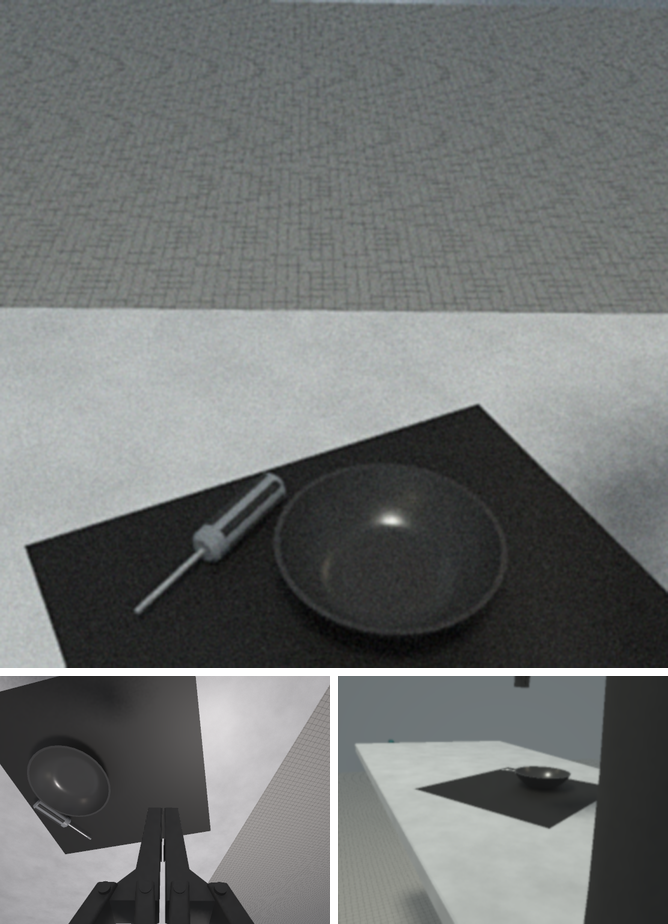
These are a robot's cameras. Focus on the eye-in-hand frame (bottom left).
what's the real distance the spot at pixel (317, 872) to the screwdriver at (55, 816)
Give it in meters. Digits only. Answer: 2.491
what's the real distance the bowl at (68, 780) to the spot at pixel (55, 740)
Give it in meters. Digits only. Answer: 0.067
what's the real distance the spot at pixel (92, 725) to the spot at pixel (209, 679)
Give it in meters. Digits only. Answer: 0.175
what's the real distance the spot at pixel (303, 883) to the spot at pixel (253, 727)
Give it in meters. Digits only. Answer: 2.450
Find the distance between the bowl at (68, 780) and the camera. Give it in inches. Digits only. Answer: 12.8
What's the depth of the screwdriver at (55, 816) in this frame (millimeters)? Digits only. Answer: 346
